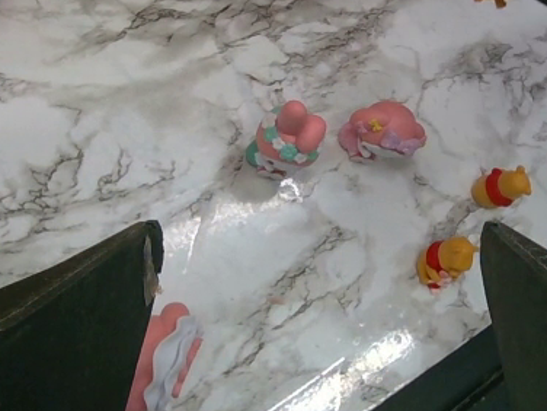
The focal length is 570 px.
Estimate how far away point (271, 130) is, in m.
0.354
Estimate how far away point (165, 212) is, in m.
0.356
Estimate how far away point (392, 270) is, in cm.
41.6
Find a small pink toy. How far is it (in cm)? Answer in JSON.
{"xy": [383, 130], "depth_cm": 39.1}
